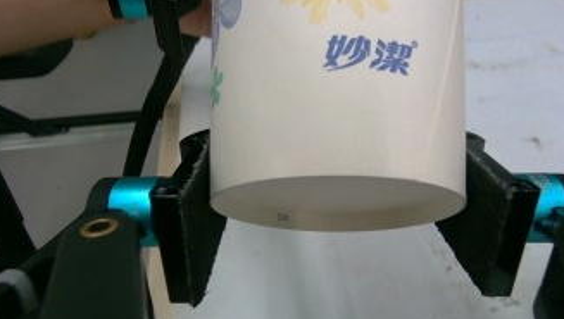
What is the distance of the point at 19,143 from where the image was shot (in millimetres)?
1409

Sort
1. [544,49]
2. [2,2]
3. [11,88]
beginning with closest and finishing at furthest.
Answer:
[2,2], [544,49], [11,88]

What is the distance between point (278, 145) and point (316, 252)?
14.2cm

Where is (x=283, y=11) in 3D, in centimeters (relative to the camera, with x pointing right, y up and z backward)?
(0.0, 2.9, -7.5)

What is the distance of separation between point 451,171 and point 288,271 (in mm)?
134

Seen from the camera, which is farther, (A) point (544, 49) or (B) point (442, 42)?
(A) point (544, 49)

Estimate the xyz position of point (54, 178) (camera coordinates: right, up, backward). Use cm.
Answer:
(-73.8, -6.3, -123.7)

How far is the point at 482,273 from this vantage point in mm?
85

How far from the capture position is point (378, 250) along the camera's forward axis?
0.657 feet

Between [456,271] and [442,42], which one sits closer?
[442,42]

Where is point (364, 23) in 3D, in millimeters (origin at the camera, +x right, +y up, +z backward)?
(16, 26, -72)

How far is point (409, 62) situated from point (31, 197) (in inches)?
53.76

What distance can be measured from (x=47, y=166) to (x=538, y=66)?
1.403m

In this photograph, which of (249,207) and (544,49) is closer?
(249,207)

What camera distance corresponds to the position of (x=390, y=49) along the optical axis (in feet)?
0.238

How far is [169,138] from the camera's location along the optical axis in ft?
0.990

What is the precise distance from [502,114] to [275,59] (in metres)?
0.279

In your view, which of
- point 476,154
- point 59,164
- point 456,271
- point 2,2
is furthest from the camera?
point 59,164

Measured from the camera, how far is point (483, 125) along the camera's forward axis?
0.282 meters

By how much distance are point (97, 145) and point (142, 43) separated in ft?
3.150

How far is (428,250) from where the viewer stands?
198 millimetres

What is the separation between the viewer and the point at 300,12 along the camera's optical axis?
0.242ft

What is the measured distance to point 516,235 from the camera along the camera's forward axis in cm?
7.8
